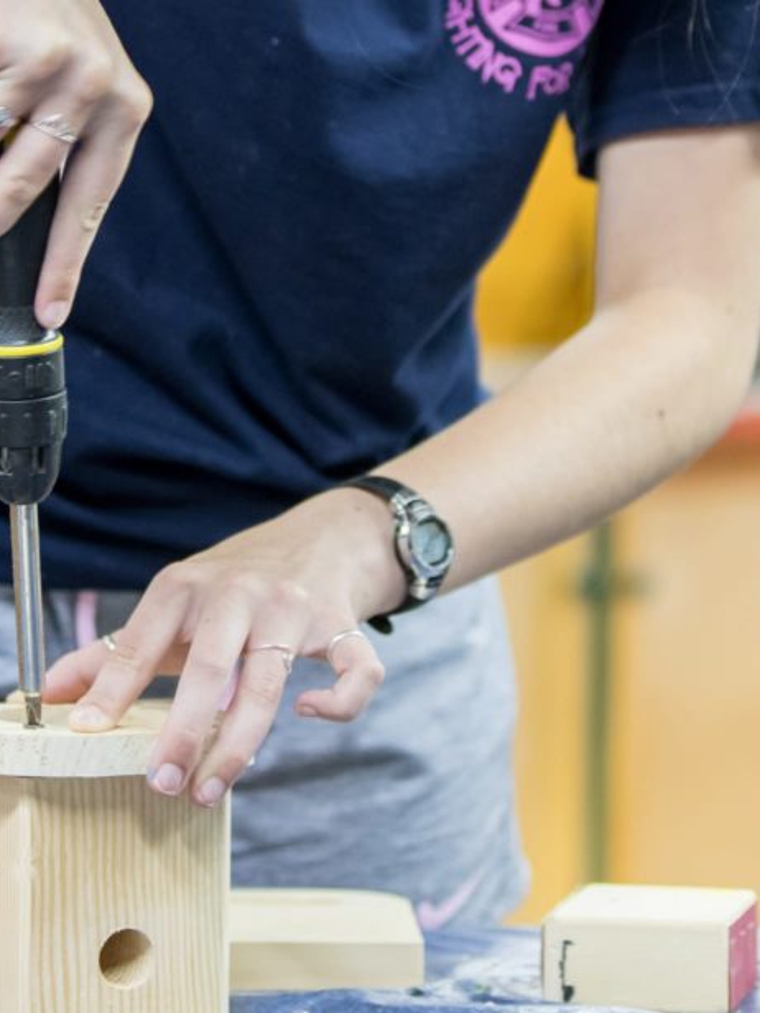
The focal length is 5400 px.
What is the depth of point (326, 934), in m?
2.148
